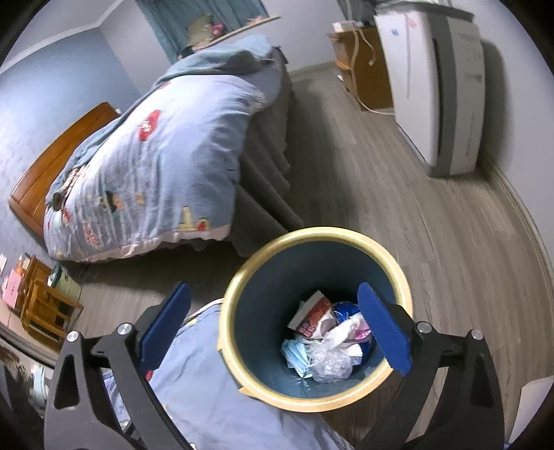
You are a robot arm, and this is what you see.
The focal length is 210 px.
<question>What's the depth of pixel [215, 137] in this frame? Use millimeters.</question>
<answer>Maybe 276 millimeters.</answer>
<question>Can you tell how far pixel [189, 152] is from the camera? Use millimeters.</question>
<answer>276 millimeters from the camera.</answer>
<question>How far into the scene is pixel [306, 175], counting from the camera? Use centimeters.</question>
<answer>Roughly 84.6 centimeters.</answer>
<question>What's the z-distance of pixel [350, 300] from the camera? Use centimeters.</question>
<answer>Approximately 41.4 centimeters.</answer>
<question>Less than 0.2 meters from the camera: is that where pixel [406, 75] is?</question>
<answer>no</answer>
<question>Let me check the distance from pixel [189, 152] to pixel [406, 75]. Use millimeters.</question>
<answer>Close to 721 millimeters.</answer>
